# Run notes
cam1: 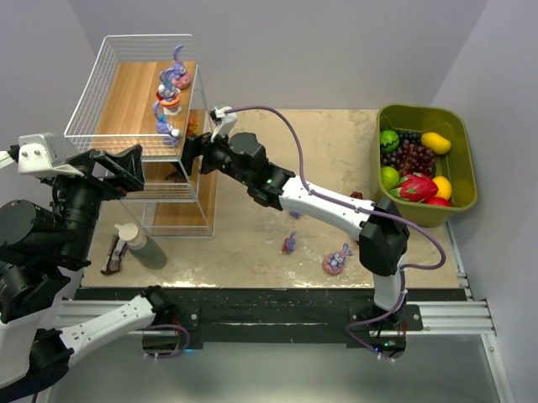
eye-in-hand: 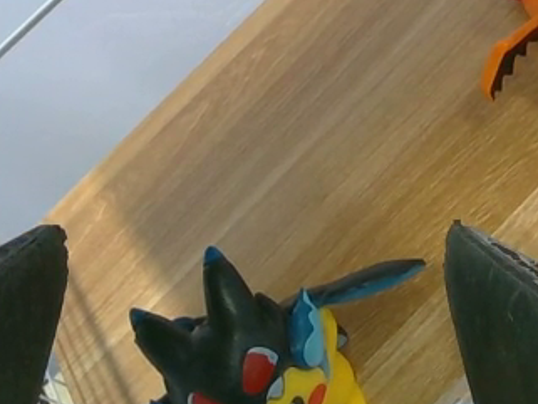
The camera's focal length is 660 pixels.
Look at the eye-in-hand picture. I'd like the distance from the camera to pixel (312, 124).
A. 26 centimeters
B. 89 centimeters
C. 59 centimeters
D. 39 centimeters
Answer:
A.
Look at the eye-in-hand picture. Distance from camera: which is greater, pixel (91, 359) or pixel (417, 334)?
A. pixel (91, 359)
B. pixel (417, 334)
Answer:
A.
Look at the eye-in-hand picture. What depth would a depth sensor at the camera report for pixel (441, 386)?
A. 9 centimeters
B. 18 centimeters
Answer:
B.
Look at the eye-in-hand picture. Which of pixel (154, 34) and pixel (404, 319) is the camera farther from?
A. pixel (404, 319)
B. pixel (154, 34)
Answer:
B.
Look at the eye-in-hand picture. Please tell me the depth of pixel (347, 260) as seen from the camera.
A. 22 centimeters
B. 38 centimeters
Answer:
A.
